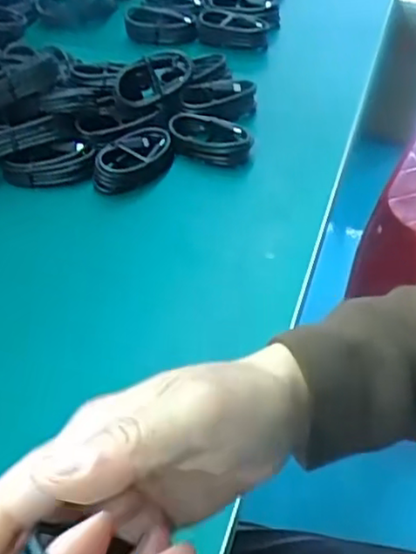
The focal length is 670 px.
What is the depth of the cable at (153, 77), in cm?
57.2
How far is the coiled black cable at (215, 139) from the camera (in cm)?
55.9
